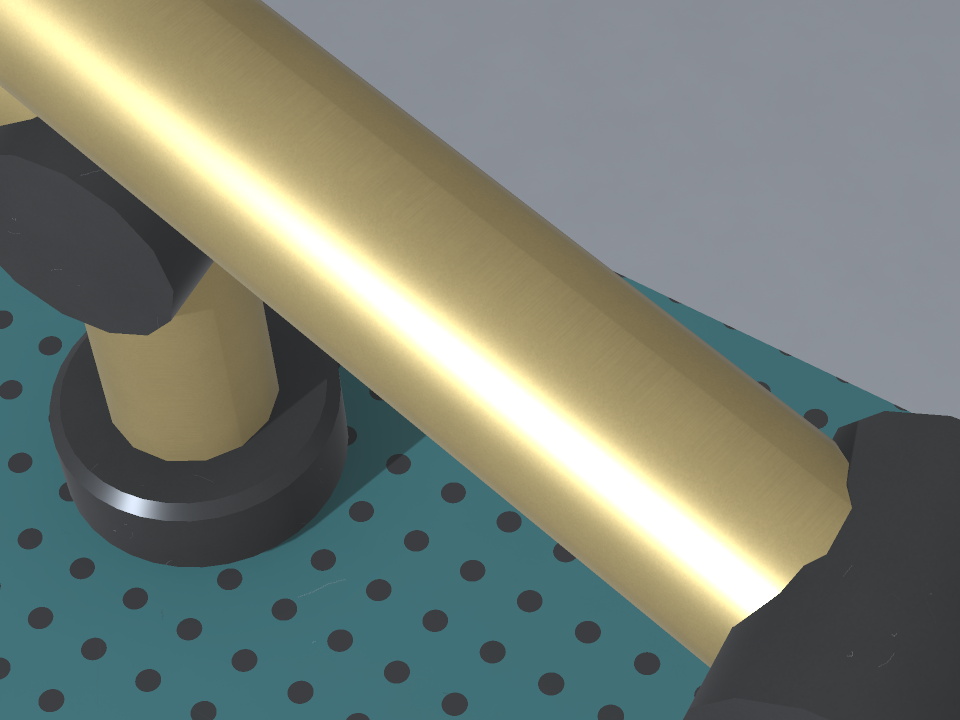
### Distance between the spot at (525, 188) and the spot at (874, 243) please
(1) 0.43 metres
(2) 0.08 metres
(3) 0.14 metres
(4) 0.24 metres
4

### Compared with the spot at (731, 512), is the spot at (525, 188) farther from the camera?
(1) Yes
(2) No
1

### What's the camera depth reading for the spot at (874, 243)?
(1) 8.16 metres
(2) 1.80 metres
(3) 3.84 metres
2

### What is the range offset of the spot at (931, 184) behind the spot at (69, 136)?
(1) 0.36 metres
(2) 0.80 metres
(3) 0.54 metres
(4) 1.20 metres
4

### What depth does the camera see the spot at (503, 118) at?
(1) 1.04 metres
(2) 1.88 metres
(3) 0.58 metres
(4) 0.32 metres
2

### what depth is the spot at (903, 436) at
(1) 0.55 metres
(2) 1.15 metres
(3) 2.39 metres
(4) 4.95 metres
1

